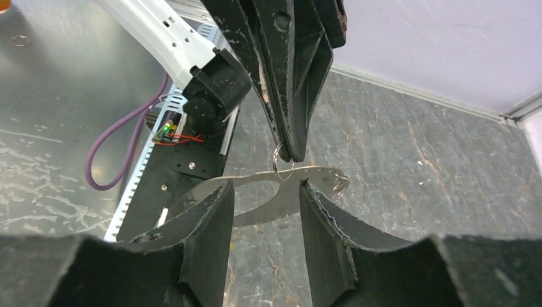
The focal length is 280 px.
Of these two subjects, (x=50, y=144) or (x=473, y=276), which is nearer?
(x=473, y=276)

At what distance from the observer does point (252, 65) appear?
0.15 metres

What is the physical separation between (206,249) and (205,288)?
11 mm

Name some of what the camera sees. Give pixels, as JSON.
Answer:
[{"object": "keyring", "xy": [275, 162]}]

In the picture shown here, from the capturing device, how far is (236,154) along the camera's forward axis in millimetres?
474

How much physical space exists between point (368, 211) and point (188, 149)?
324 mm

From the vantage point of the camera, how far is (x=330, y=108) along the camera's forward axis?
0.57 metres

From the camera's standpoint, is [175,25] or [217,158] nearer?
[175,25]

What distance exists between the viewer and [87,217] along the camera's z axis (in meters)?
0.38

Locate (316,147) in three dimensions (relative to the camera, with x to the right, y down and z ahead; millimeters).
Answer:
(87, -13, 520)

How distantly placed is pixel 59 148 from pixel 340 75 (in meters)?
0.55

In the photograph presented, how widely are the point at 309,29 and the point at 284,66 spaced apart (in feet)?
0.13

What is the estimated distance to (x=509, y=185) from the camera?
23.26 inches

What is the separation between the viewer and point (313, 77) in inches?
7.20

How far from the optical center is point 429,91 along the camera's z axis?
0.72m

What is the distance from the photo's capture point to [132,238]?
375 mm

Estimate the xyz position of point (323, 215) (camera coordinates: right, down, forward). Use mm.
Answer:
(18, 21, 94)

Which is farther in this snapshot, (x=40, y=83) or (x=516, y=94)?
(x=516, y=94)
